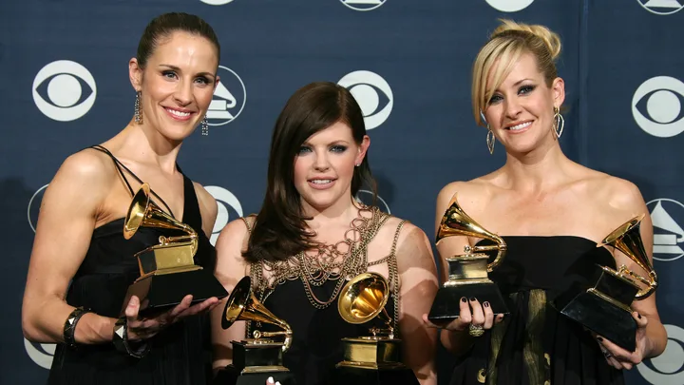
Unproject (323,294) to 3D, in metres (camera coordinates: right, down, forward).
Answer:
(-0.06, 0.34, 2.85)

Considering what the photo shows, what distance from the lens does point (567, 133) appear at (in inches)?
151

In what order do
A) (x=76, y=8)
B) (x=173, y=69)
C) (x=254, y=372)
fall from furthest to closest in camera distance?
(x=76, y=8), (x=173, y=69), (x=254, y=372)

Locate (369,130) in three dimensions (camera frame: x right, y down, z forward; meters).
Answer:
(0.12, -0.27, 3.83)

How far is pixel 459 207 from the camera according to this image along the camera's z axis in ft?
8.39

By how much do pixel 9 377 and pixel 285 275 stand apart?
61.5 inches

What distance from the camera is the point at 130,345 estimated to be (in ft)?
8.04

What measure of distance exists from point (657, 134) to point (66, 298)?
8.48 ft

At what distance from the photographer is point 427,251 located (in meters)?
3.02

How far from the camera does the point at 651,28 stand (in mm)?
3840

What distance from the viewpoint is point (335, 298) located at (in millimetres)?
2830

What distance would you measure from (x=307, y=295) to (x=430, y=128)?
4.17ft

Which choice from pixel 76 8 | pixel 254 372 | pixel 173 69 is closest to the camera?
pixel 254 372

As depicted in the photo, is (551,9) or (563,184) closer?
(563,184)

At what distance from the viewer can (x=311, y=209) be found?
302 centimetres

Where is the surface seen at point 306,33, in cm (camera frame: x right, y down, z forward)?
(-16, -71, 384)

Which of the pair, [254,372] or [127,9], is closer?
[254,372]

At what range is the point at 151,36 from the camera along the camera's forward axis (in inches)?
114

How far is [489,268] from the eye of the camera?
100 inches

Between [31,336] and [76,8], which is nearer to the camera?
[31,336]

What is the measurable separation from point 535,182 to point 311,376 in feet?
3.25

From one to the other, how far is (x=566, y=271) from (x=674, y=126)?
148cm

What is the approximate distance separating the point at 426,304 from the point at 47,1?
7.06 ft
